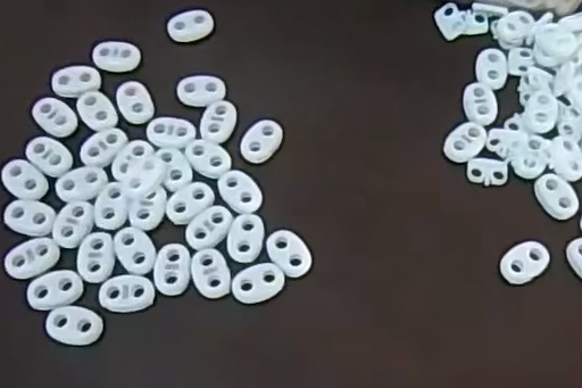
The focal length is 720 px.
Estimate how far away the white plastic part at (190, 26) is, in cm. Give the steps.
Opposite edges: (166, 26), (214, 26)
Real size: about 2.4 cm
Apparent size = 214 - 166 = 48 px
Distance = focal length * real size / apparent size = 720 * 2.4 / 48 = 36.0 cm
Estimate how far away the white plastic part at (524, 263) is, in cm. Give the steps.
Opposite edges: (499, 262), (550, 262)
Real size: about 2.2 cm
Apparent size = 550 - 499 = 51 px
Distance = focal length * real size / apparent size = 720 * 2.2 / 51 = 31.1 cm
